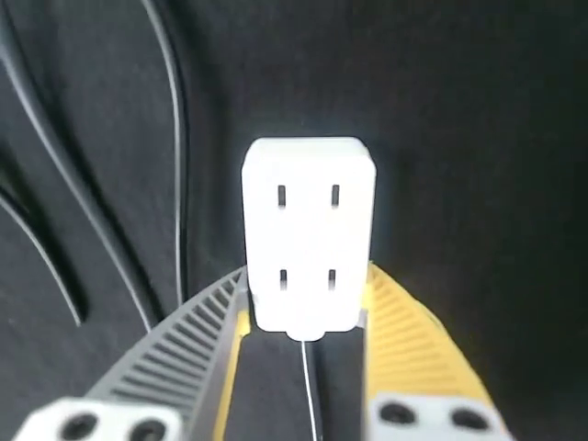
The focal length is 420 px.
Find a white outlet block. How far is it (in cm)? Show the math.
Pixel: (307, 186)
Opposite edges: (245, 239), (369, 239)
Size in the image = 369 - 245 = 124 px
Physical size ≈ 3.0 cm
Depth = focal length * physical size / size in the image = 420 * 3.0 / 124 = 10.2 cm
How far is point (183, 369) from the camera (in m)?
0.09
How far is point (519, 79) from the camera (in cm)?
10.2
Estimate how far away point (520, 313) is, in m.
0.12
